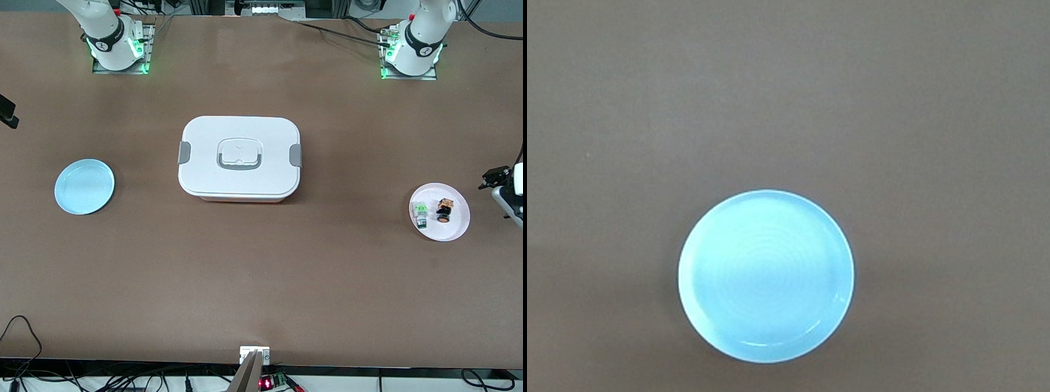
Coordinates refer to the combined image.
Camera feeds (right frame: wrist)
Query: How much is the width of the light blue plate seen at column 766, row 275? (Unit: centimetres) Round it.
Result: It measures about 19 centimetres.
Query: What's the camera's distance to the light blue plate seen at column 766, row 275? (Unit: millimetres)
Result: I'd say 601 millimetres.
